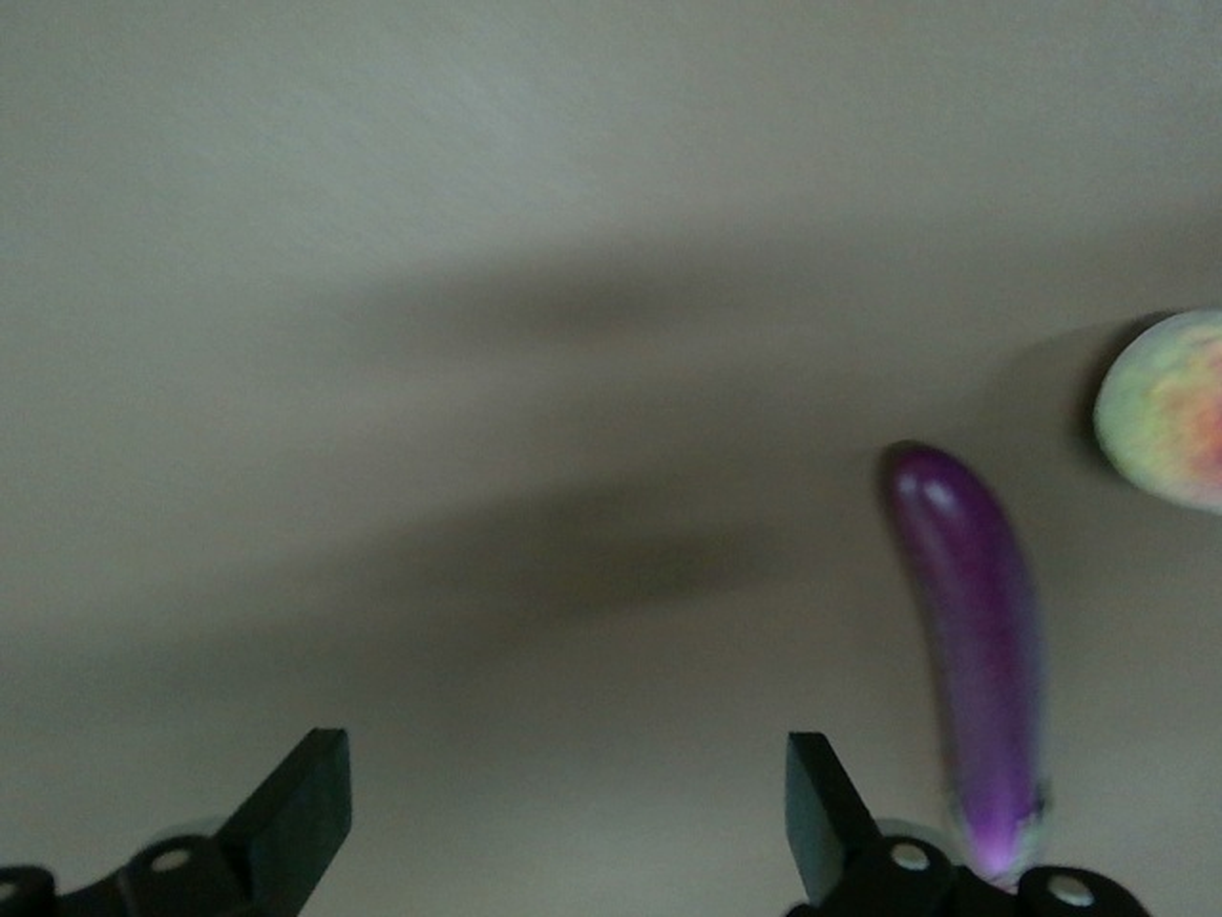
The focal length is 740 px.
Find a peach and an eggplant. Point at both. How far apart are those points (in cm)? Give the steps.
Peach: pixel (1169, 411), depth ≈ 25.8 cm
Eggplant: pixel (974, 652), depth ≈ 29.9 cm
Difference in the image plane ≈ 10.7 cm
Depth difference = 29.9 - 25.8 = 4.1 cm
Distance = √(difference in the image plane² + depth difference²) = √(10.7² + 4.1²) = 11.5 cm
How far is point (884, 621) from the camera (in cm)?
32.2
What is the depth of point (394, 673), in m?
0.30
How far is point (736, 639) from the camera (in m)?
0.32
